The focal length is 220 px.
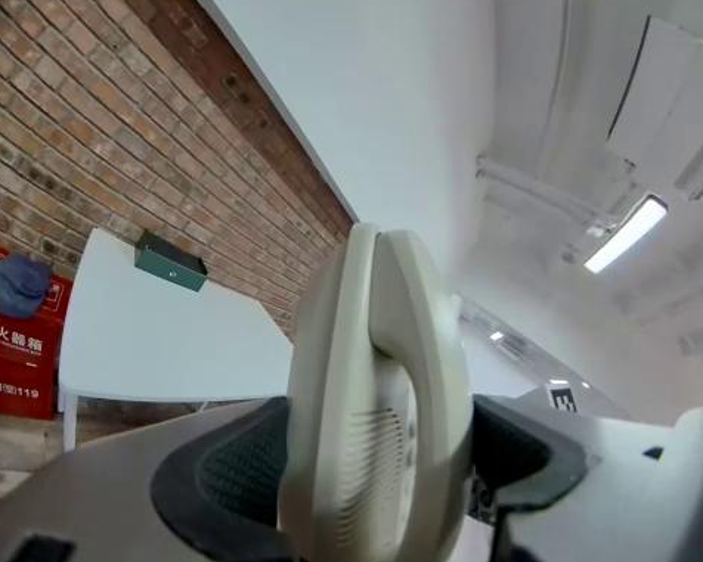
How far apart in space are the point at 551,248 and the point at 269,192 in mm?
3172

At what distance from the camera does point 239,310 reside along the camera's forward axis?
921 mm

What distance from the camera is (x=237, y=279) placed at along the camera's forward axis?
3.364 feet

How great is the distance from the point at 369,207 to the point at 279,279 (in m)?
0.628

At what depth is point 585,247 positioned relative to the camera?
1.708m

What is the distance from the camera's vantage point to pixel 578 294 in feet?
7.567

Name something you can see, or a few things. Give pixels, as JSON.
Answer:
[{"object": "table", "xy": [151, 332]}, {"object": "handset", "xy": [374, 427]}]

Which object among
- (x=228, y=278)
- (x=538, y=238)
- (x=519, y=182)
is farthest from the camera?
(x=538, y=238)

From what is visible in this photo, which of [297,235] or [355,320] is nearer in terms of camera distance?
[355,320]

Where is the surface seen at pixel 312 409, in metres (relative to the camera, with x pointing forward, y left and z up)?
(0.066, 0.013, -0.041)

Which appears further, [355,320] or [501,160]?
[501,160]

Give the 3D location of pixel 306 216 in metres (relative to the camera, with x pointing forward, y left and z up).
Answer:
(1.115, 0.230, 0.329)

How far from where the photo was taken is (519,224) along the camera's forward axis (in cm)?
239.1

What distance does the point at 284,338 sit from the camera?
3.304ft

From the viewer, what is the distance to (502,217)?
2.535 metres

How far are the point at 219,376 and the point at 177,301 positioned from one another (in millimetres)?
300

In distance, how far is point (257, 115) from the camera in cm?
70.1

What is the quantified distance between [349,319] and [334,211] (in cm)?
122.3
